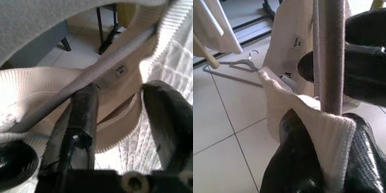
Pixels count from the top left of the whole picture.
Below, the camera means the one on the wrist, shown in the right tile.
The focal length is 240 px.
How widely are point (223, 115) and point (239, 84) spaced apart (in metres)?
0.165

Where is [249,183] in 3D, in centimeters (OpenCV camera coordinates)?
(-13.8, 30.4, 83.4)

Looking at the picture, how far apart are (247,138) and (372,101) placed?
848 millimetres

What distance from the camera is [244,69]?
113.9 cm

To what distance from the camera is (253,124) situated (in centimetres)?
95.7

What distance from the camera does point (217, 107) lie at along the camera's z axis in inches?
40.70

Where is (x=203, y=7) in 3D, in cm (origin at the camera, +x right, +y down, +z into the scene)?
(-27.9, -29.1, 78.2)

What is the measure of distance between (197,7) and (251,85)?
39.7 cm

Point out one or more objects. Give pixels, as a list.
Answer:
- white garment [297,41]
- grey hanger [331,31]

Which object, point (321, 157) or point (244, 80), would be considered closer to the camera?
point (321, 157)

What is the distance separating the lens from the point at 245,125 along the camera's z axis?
0.959 meters

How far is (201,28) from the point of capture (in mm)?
884

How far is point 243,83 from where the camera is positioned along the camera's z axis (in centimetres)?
109.2

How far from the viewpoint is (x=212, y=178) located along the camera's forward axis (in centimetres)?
86.4

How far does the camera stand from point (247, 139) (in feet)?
3.033

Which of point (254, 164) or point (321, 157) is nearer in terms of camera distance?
point (321, 157)

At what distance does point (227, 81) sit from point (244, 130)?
284 millimetres
